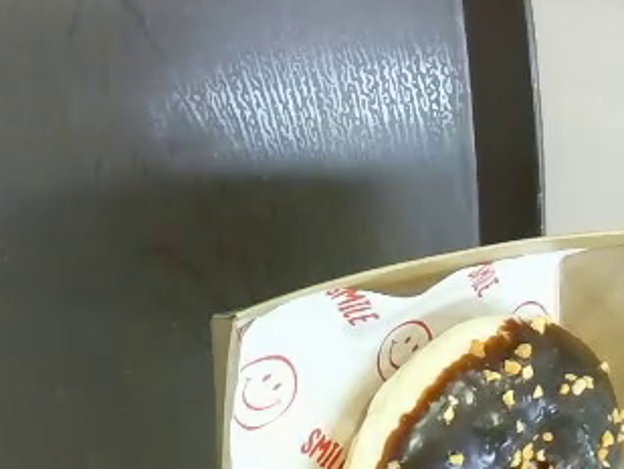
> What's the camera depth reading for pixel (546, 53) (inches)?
Roughly 11.8 inches.
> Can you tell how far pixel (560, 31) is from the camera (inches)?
Roughly 11.7 inches.
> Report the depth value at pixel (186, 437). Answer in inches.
Roughly 11.9 inches.
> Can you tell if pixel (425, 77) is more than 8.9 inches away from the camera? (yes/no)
Yes.
